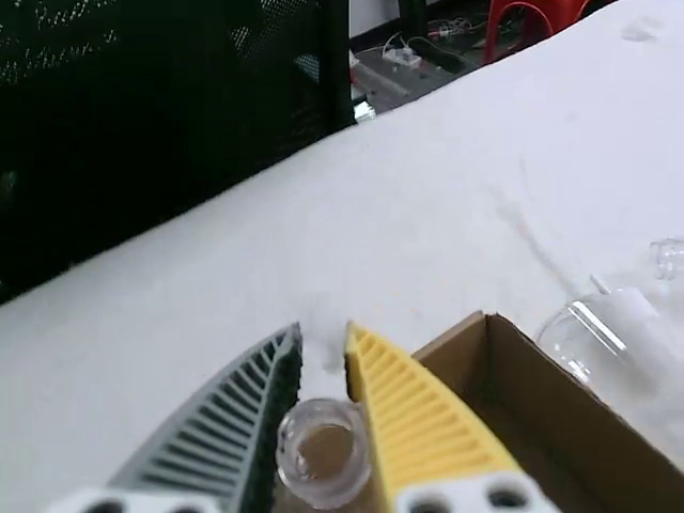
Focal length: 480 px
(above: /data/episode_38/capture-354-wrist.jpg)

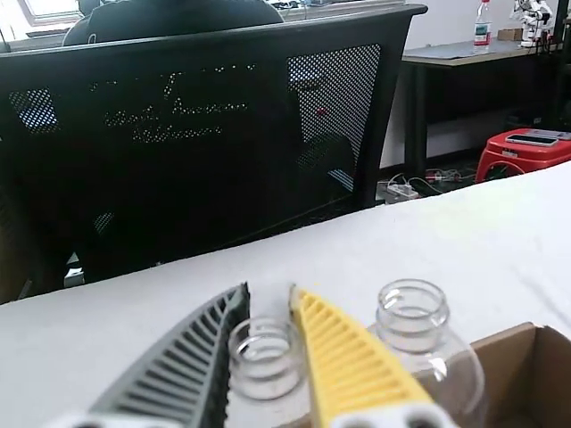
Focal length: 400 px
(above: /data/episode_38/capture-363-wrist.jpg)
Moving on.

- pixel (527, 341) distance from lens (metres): 0.155
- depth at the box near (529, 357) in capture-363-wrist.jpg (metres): 0.159
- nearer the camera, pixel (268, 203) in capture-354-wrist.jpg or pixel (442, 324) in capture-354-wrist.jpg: pixel (442, 324) in capture-354-wrist.jpg
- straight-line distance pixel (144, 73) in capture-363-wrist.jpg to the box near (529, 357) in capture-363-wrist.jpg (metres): 0.360
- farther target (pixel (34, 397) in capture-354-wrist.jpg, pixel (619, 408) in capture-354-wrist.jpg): pixel (34, 397) in capture-354-wrist.jpg
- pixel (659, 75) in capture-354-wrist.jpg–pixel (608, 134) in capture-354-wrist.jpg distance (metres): 0.075
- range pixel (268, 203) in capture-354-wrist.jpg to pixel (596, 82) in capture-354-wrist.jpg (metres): 0.227
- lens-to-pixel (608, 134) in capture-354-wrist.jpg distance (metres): 0.285
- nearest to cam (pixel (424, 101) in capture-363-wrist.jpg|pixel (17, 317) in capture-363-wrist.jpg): pixel (17, 317) in capture-363-wrist.jpg
